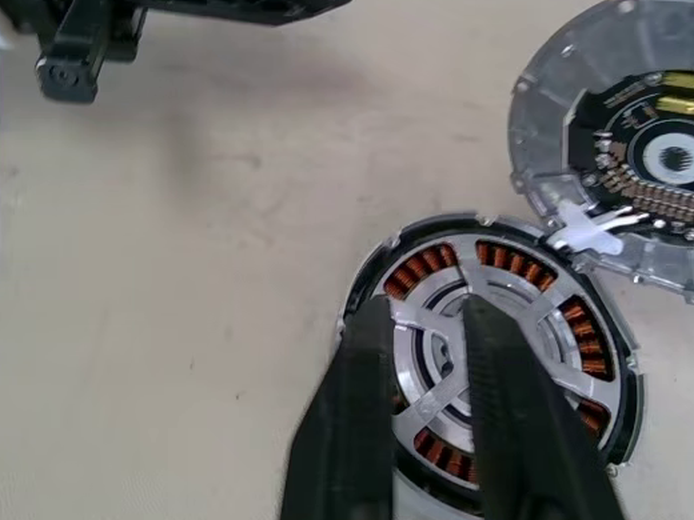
What depth would a depth sensor at the camera report for the spoked rotor at column 434, row 406? I need it in cm. Tell me briefly.
Estimated at 11.6 cm.

How much more remote from the camera is the spot at column 242, row 388 than the spot at column 614, row 436? I need it in cm. Answer in a sentence.
It's 3.7 cm deeper.

Give the depth of the lid at column 666, row 142 relative to the camera. I need it in cm. Tell me briefly.
Depth: 11.8 cm.

What distance separates the spot at column 659, row 483 from the camera? I need it in cm. Tell me briefly.
Depth: 15.2 cm.

which one closer to camera, the spot at column 219, row 394 or the spot at column 199, row 80? Answer in a sentence.
The spot at column 219, row 394 is closest.

Find the depth of the spot at column 64, row 78. I need it in cm. Answer in a sentence.
The depth is 14.5 cm.

